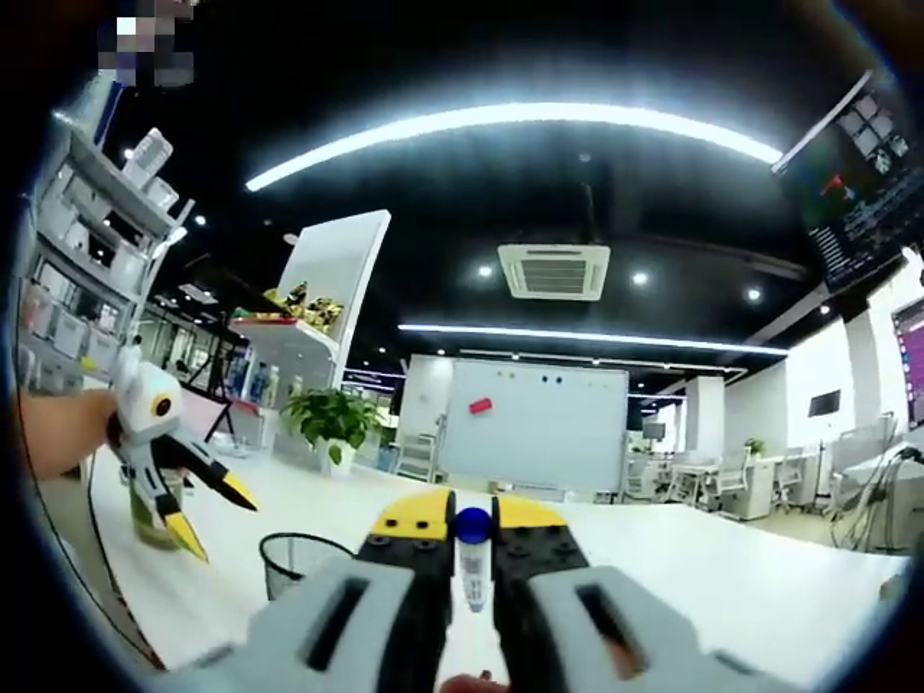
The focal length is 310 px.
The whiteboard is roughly 57 centimetres across.
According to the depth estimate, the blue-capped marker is 10 centimetres from the camera.
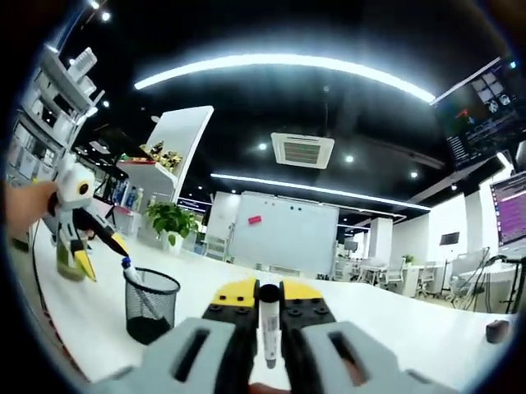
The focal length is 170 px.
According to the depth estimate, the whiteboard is 143 centimetres from the camera.
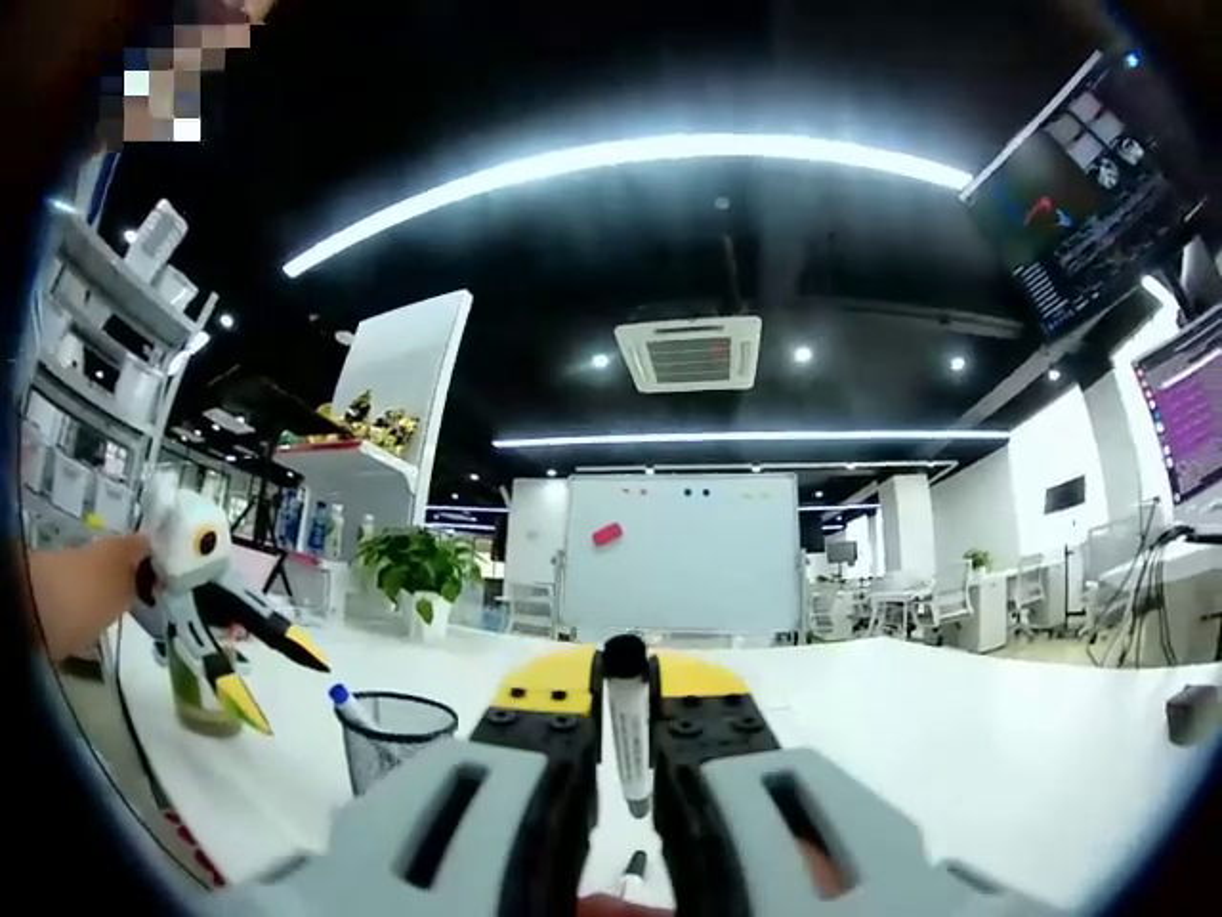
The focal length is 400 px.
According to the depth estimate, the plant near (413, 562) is 89 centimetres from the camera.
